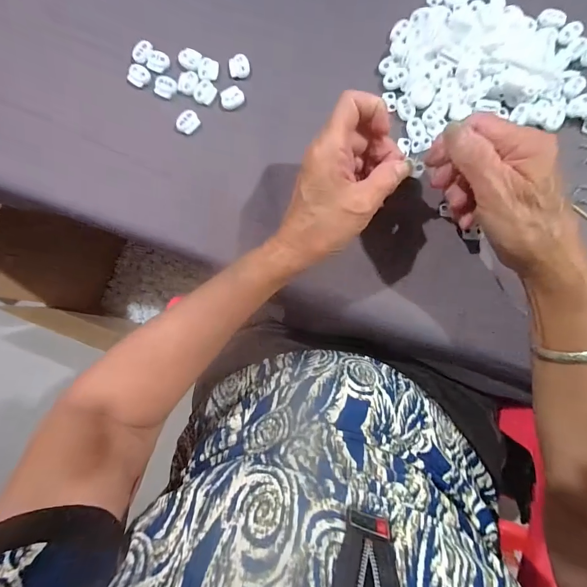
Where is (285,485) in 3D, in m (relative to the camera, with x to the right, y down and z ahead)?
(-0.005, 0.123, 0.215)

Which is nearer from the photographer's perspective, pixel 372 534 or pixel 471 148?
pixel 372 534

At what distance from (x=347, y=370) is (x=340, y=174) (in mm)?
184

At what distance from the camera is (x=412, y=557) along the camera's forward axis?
0.639 ft

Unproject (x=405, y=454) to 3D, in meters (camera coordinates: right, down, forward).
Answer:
(0.091, 0.130, 0.271)

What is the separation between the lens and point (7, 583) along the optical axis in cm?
15.6

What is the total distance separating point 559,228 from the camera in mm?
211

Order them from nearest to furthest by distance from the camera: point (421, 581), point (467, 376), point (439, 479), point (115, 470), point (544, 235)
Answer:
1. point (421, 581)
2. point (544, 235)
3. point (115, 470)
4. point (439, 479)
5. point (467, 376)

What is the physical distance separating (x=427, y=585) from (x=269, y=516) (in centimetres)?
9.4

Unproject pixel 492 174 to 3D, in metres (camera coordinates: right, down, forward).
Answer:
(0.129, -0.077, 0.218)

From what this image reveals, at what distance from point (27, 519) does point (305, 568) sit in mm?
155

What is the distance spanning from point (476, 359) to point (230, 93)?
0.355 m

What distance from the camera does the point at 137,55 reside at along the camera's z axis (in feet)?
1.083

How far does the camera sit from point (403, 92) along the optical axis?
1.016 ft

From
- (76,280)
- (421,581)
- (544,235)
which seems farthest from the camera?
(76,280)

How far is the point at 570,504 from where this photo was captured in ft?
0.850

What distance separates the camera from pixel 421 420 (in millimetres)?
300

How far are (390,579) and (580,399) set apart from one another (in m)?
0.176

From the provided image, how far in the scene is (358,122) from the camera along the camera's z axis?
24.2 cm

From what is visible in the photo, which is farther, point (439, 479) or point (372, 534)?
point (439, 479)

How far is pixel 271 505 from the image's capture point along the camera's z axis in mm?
202

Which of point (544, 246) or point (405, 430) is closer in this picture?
point (544, 246)

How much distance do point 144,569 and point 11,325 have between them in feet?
4.008
